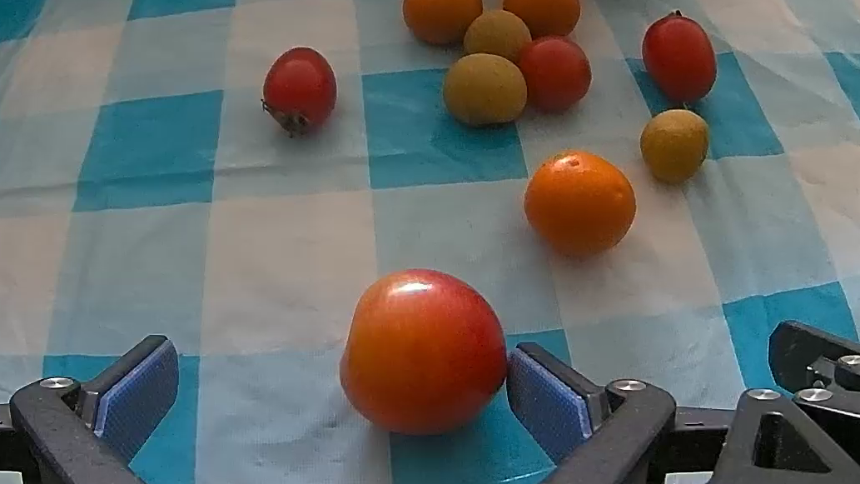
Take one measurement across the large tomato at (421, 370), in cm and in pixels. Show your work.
Physical size: about 4.1 cm
Edge pixels: (403, 434), (449, 275)
Apparent size = sqrt((449 - 403)^2 + (434 - 275)^2) = 166 px
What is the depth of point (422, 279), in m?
0.152
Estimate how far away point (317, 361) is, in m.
0.182
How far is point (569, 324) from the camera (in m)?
0.181
